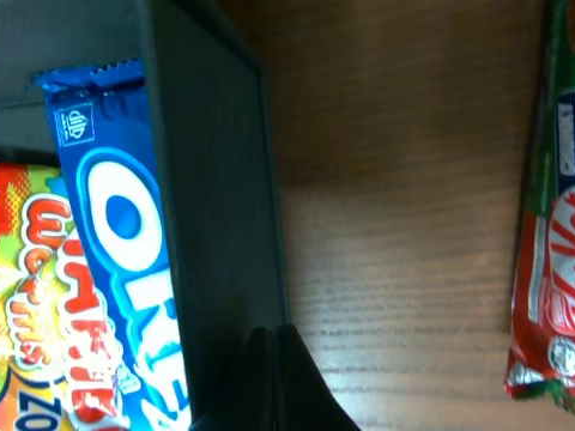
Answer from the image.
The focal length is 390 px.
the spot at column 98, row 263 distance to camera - 0.119 m
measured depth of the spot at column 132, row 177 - 0.109 m
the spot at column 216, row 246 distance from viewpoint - 0.083 m
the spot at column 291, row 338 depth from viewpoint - 0.086 m
